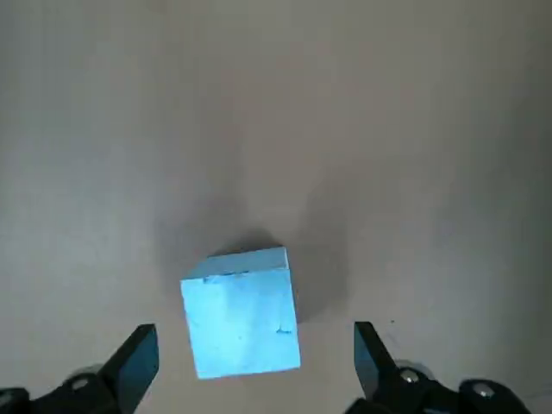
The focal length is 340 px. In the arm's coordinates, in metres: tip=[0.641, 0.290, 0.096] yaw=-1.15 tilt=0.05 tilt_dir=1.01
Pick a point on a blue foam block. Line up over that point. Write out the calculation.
Blue foam block: pixel (241, 312)
Where the gripper would land: (263, 300)
Error right in the image ≈ -0.013 m
Error up in the image ≈ -0.007 m
Image right, in the arm's axes = (cos(yaw), sin(yaw)) = (cos(-1.15), sin(-1.15)) = (0.408, -0.913)
Image up, in the arm's axes = (-sin(yaw), cos(yaw)) = (0.913, 0.408)
Move = error right · image right + error up · image up = -0.013 · (0.408, -0.913) + (-0.007) · (0.913, 0.408) = (-0.012, 0.009) m
Target = tip + move = (0.641, 0.290) + (-0.012, 0.009) = (0.629, 0.299) m
Length of the move = √((-0.012)² + 0.009²) = 0.015 m
Lined up to begin with (within 0.02 m)? 0.015 < 0.02, so yes
